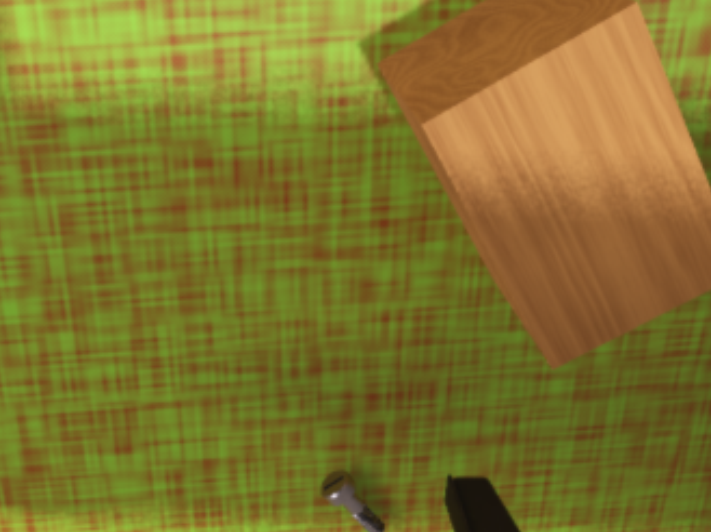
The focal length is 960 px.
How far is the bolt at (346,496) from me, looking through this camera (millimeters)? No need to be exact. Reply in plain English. The camera is 214 millimeters from the bolt at (346,496).
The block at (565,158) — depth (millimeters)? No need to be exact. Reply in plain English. Around 155 millimeters.
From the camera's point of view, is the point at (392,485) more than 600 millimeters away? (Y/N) N
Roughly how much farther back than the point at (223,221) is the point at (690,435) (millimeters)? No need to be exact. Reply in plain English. Estimated 47 millimeters.
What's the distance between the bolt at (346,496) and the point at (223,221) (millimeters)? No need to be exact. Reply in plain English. They're about 70 millimeters apart.
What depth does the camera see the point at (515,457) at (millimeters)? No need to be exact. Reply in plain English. I'd say 227 millimeters.
